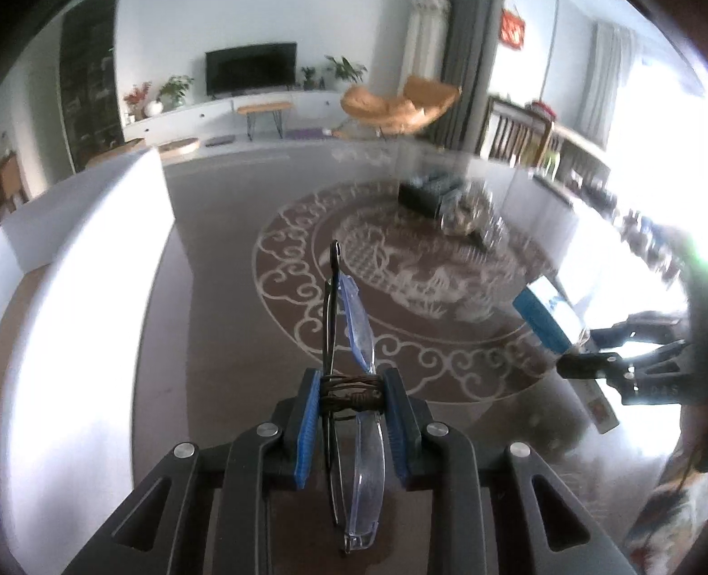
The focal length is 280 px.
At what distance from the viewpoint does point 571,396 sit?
6.78 inches

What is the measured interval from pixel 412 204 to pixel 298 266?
17.0 cm

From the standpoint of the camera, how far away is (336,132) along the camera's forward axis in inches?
83.03

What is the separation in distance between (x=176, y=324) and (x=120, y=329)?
0.163 feet

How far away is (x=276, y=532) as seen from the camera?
0.326 feet

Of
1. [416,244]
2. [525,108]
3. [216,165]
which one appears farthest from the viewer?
[525,108]

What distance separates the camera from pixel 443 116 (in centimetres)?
228.4

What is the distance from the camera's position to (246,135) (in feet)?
7.302

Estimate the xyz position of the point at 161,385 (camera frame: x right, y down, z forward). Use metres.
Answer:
(-0.131, 0.064, 0.147)

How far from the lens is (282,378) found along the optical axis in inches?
6.58

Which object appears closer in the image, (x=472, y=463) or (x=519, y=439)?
(x=472, y=463)

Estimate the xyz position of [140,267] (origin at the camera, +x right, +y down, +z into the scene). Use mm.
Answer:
(-179, -21, 184)

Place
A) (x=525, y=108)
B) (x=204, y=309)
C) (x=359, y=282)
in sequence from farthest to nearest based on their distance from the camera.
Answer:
(x=525, y=108) → (x=359, y=282) → (x=204, y=309)

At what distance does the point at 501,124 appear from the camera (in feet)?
6.255

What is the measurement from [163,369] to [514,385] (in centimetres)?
25.8

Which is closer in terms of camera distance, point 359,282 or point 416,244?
point 359,282

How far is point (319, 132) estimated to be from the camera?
7.469 ft

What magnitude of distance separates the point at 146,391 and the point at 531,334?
12.36 inches

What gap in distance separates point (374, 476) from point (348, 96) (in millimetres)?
2322

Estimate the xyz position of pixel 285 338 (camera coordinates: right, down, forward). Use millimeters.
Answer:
(-48, 35, 188)

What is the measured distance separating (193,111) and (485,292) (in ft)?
9.642

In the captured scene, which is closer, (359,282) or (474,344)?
(474,344)

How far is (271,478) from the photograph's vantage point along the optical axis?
6.1cm
